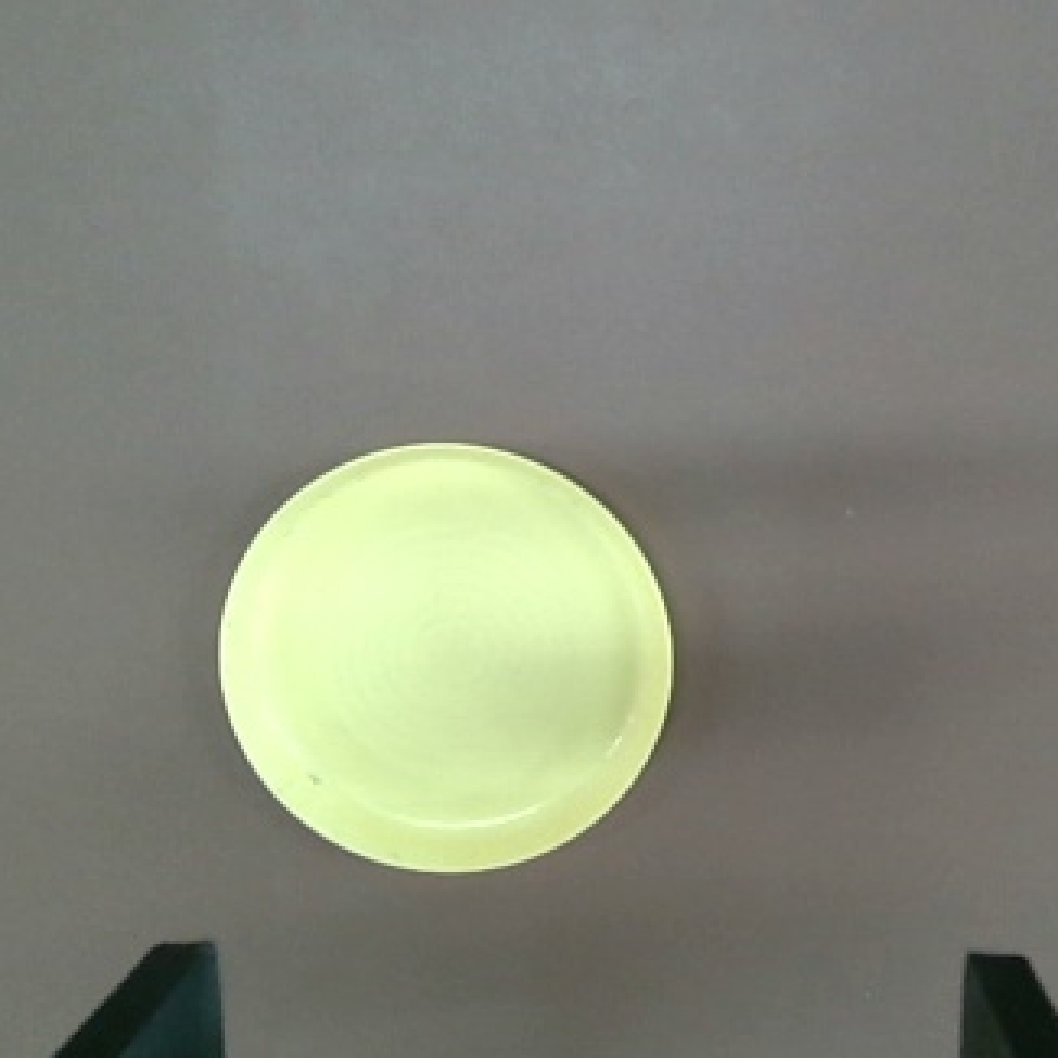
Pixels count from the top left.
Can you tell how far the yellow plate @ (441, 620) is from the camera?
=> About 530 millimeters.
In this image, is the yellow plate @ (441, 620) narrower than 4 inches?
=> No
